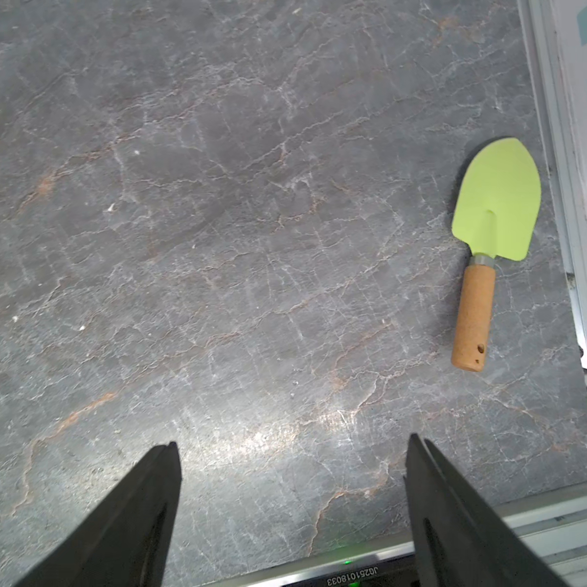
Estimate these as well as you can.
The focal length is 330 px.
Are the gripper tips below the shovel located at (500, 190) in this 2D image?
Yes

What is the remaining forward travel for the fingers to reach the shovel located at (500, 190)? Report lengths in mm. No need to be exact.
Approx. 227 mm

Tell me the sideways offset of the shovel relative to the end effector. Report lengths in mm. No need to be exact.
Right by 182 mm

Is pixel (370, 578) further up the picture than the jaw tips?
No

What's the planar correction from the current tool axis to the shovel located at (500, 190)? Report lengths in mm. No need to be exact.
Right by 182 mm and up by 30 mm

